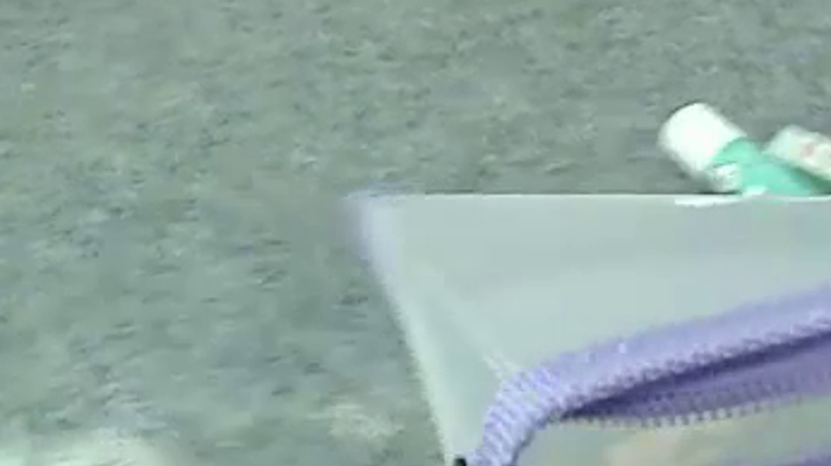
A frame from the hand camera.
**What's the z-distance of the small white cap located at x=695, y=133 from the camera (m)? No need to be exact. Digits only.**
0.35

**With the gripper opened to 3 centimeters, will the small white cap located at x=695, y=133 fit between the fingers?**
yes

